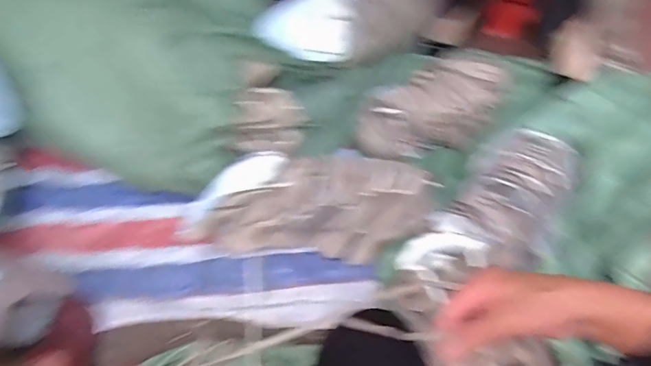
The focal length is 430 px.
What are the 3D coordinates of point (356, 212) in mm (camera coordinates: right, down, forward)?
(59, 57, 835)

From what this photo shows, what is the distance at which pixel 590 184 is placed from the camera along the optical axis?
0.906m

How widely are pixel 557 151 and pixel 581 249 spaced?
0.667ft

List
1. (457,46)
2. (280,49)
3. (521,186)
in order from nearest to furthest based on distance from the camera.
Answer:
1. (521,186)
2. (280,49)
3. (457,46)

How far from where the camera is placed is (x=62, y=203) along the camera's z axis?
1000 millimetres

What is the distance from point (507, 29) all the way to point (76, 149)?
3.718ft

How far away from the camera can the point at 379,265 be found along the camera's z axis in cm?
89.3

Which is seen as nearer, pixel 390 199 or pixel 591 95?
pixel 390 199

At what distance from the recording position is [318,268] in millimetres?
920

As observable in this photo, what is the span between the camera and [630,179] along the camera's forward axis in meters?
1.003

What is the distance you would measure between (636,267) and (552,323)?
25.59 inches

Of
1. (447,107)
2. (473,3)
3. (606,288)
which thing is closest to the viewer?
(606,288)

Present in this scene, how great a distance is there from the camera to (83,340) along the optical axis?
2.754 feet

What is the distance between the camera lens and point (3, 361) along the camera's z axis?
2.538 feet

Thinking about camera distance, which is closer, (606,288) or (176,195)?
(606,288)

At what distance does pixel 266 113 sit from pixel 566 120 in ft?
2.319

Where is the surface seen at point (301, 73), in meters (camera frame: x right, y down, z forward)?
(-0.058, -0.261, 1.023)

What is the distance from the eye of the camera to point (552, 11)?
3.414 feet

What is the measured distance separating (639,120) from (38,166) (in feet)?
4.816

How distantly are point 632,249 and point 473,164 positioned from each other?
1.157 ft

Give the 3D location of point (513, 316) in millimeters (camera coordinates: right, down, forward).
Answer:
(162, 116, 372)

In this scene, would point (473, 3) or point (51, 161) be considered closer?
point (51, 161)

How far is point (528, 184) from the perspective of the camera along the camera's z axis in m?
0.788
